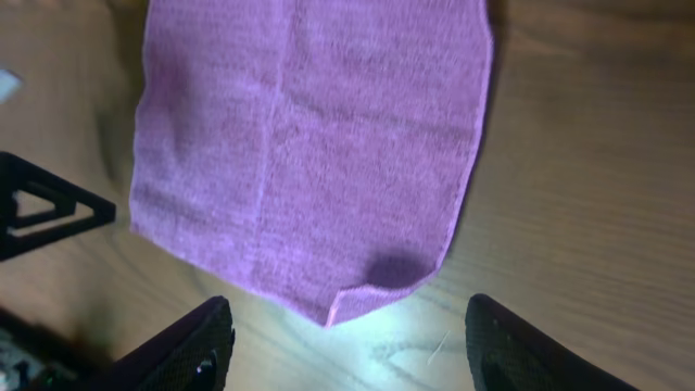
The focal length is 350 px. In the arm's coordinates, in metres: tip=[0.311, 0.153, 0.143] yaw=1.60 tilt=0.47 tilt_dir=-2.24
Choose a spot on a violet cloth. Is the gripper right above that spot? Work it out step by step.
Violet cloth: pixel (312, 108)
Where the gripper would land: (429, 218)
Error right in the image ≈ -0.086 m
Error up in the image ≈ 0.076 m
Image right, in the arm's axes = (cos(yaw), sin(yaw)) = (cos(1.60), sin(1.60)) = (-0.029, 1.000)
Image up, in the arm's axes = (-sin(yaw), cos(yaw)) = (-1.000, -0.029)
Move = error right × image right + error up × image up = -0.086 × (-0.029, 1.000) + 0.076 × (-1.000, -0.029) = (-0.074, -0.088) m
New position = tip + move = (0.311, 0.153) + (-0.074, -0.088) = (0.237, 0.065) m
Distance to move = √((-0.074)² + (-0.088)²) = 0.115 m
Lined up (within 0.02 m)? 0.115 ≥ 0.02, so no
